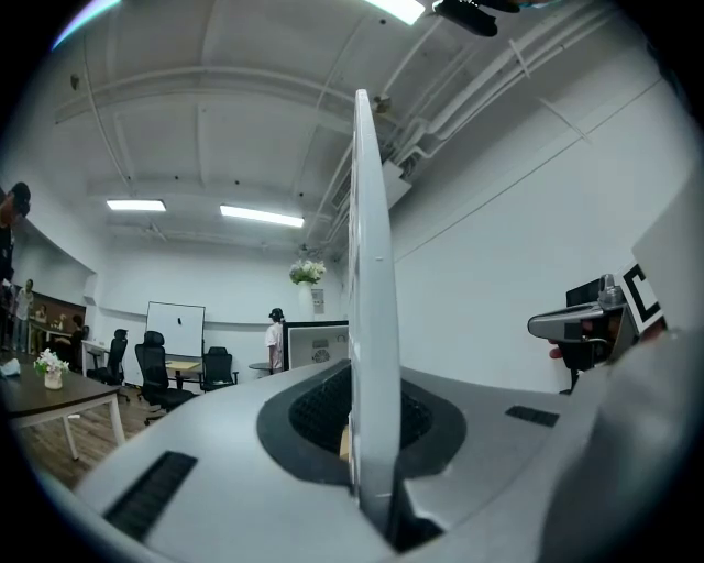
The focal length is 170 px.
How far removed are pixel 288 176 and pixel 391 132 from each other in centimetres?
158.4

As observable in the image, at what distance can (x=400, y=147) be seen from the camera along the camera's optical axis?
1.56 m

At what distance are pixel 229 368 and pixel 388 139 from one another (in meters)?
4.27

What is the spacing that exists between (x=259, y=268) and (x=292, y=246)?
2.756 feet

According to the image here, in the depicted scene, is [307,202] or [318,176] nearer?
[318,176]

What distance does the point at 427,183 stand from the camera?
204.4 cm

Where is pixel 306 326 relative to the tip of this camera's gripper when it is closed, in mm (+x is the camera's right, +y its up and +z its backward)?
(-212, -155, -574)

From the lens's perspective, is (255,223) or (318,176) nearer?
(318,176)

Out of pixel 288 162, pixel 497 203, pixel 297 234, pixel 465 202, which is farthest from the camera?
pixel 297 234

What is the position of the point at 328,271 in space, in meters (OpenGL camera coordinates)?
(-0.621, 0.159, -3.995)

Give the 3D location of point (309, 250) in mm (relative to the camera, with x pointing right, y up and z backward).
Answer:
(-1005, 624, -3678)

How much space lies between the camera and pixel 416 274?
210.9 centimetres

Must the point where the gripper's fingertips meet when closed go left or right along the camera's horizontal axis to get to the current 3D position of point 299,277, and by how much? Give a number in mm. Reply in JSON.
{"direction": "left", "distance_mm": 307}

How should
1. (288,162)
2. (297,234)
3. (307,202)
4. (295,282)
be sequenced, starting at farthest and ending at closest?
(297,234)
(307,202)
(288,162)
(295,282)

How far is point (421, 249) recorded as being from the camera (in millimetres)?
2074

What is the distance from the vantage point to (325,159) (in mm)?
2081

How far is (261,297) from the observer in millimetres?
3062

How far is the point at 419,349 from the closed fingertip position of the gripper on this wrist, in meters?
2.12

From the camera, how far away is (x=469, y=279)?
4.871ft

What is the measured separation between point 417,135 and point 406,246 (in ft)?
4.65

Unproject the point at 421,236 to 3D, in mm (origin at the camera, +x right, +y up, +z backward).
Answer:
(901, 541, -2087)

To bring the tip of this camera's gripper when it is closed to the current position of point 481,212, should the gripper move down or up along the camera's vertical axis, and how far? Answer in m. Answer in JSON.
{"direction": "up", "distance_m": 0.719}

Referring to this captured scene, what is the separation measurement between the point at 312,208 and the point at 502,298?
9.722ft

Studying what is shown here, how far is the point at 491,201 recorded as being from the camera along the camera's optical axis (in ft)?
4.26

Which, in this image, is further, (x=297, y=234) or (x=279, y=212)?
(x=297, y=234)

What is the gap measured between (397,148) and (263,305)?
3380 mm

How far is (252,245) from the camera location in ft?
10.51
